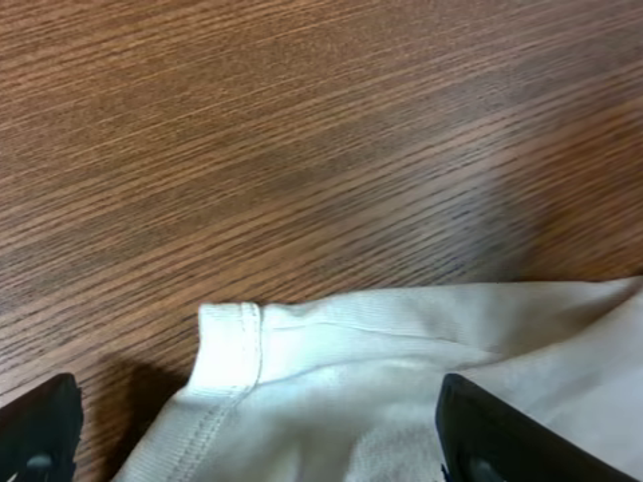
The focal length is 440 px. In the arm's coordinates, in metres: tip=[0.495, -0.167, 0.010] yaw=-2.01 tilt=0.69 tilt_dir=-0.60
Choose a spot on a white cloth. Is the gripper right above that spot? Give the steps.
White cloth: pixel (303, 406)
Going straight down, the gripper lands at: (250, 387)
Offset right in the picture ≈ 0.014 m
Offset up in the picture ≈ -0.004 m
Picture right, in the arm's axes = (cos(yaw), sin(yaw)) = (cos(-2.01), sin(-2.01)) = (-0.425, -0.905)
Picture up, in the arm's axes = (-sin(yaw), cos(yaw)) = (0.905, -0.425)
Move = offset right × picture right + offset up × picture up = 0.014 × (-0.425, -0.905) + (-0.004) × (0.905, -0.425) = (-0.010, -0.011) m
Goal = tip + move = (0.495, -0.167) + (-0.010, -0.011) = (0.485, -0.178) m
Distance to move = √((-0.010)² + (-0.011)²) = 0.015 m
Lined up (within 0.02 m)? 0.015 < 0.02, so yes
